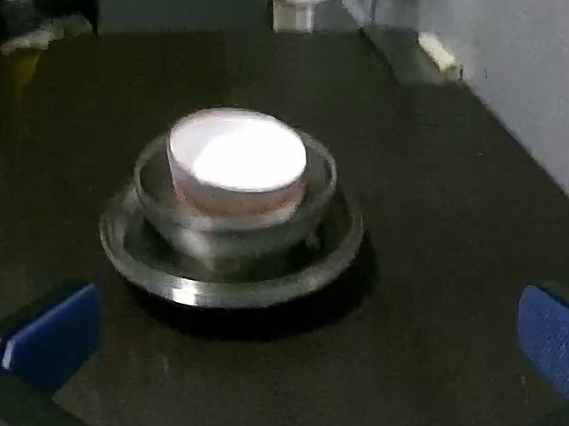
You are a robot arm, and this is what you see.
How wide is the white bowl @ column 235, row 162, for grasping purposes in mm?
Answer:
84 mm
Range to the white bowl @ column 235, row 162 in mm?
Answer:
391 mm
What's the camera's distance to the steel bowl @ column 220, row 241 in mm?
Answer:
364 mm
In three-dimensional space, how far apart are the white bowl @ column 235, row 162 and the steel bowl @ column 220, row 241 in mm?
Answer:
52 mm
